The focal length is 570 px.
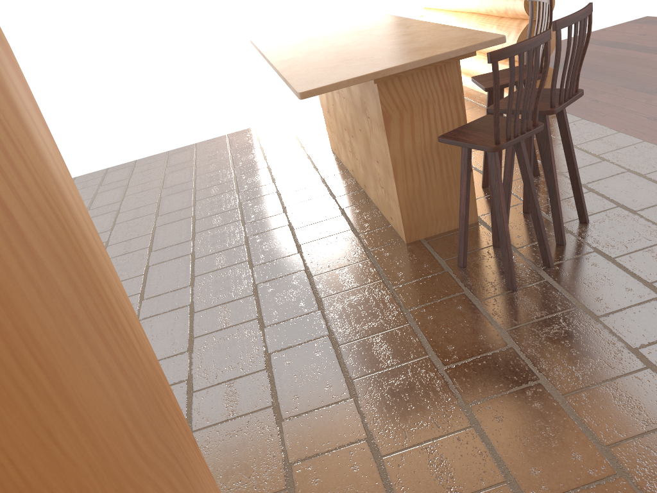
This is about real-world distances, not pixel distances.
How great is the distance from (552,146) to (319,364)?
1824 millimetres

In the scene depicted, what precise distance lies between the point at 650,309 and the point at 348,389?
1533mm

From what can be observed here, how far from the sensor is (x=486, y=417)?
2437mm

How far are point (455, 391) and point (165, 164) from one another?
547 centimetres

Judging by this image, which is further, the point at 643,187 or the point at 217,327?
the point at 643,187

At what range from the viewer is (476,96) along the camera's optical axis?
6.66 m

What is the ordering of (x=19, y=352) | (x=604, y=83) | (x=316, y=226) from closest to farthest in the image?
(x=19, y=352) → (x=316, y=226) → (x=604, y=83)

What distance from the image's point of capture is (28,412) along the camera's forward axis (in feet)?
1.89

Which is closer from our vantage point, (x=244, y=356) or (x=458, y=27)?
(x=244, y=356)

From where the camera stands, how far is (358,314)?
332cm

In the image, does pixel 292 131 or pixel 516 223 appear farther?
pixel 292 131

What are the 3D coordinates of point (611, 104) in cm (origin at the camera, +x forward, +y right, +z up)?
(542, 270, 135)

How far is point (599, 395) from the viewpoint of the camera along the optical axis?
2.40 m

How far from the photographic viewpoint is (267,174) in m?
5.89

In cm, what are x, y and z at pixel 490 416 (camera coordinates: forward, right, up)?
(244, 69, -73)

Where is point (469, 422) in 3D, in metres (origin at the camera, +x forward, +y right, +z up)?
(2.43, 0.61, -0.75)

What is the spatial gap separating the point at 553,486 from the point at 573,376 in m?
0.60

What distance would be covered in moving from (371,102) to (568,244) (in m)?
1.52

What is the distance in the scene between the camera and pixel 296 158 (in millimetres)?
6159

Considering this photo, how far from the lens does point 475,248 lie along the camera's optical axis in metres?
3.67

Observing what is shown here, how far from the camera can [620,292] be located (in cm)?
296

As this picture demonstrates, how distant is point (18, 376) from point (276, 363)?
257 cm

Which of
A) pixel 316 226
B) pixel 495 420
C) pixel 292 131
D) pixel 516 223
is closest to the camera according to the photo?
pixel 495 420
